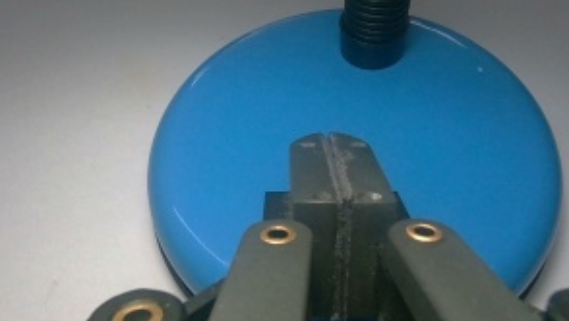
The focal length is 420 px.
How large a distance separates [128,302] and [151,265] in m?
0.088

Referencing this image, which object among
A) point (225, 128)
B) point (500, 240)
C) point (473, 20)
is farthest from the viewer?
point (473, 20)

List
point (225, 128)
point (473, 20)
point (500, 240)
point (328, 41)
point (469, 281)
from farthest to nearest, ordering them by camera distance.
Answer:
point (473, 20)
point (328, 41)
point (225, 128)
point (500, 240)
point (469, 281)

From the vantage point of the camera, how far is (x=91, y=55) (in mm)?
210

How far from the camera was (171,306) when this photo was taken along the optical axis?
0.060m

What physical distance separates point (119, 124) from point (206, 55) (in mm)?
53

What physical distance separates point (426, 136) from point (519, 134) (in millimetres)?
30

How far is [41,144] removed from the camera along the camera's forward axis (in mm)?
180

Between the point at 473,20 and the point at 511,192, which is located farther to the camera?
the point at 473,20

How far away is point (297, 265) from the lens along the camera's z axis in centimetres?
6.6

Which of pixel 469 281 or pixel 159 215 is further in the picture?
pixel 159 215

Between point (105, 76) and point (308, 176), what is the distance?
147 millimetres

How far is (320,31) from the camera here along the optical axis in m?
0.168

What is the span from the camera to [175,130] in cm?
14.7

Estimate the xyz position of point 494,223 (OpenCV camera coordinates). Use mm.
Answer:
(61, 18, 119)

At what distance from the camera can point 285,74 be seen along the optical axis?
6.16 inches

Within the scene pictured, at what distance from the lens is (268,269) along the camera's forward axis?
65 mm

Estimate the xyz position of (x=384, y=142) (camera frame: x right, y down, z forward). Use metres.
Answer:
(0.032, -0.006, 0.136)

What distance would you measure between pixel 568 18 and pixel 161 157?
199 mm

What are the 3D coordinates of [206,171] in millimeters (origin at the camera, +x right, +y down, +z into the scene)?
(-25, 4, 136)

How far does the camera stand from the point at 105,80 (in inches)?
7.86
